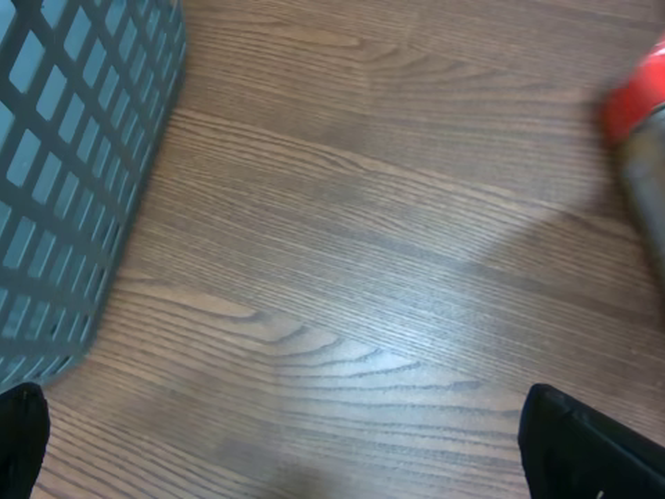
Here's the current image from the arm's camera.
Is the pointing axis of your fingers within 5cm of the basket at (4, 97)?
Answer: nope
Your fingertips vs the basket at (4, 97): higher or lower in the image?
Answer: lower
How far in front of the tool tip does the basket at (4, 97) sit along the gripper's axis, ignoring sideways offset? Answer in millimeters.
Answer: approx. 122mm
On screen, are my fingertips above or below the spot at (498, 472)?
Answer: above
